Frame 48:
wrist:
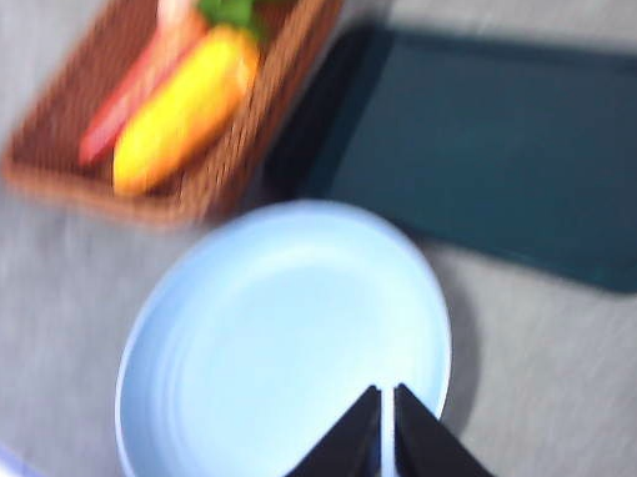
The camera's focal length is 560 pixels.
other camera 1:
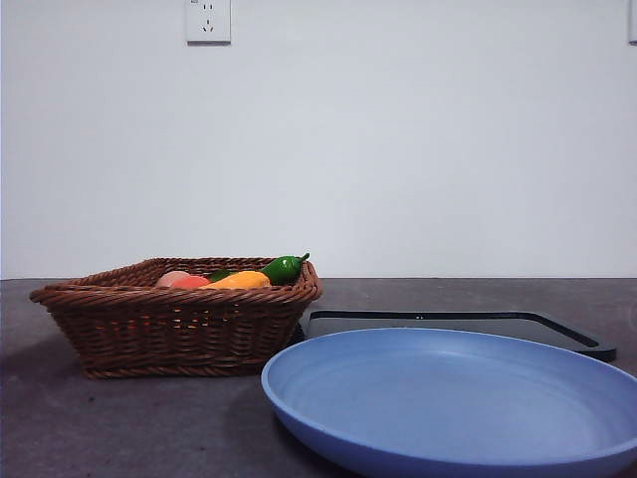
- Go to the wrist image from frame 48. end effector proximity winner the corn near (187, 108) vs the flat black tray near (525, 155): the flat black tray
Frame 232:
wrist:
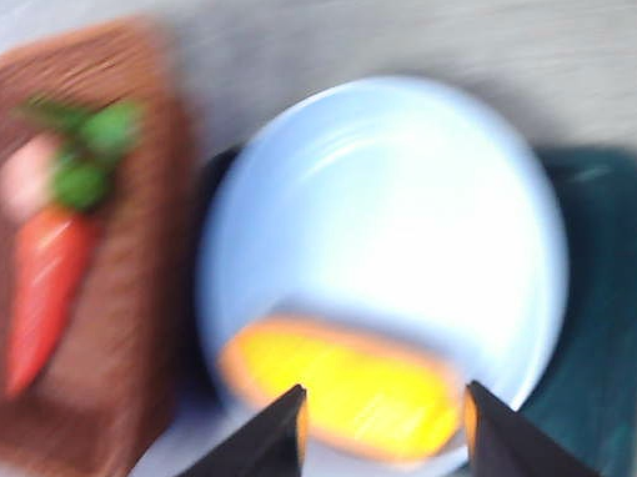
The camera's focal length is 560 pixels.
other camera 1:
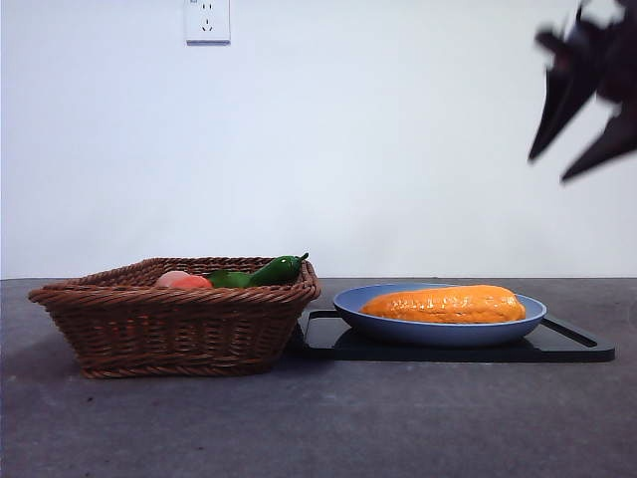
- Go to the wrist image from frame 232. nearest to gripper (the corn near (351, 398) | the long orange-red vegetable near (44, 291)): the corn
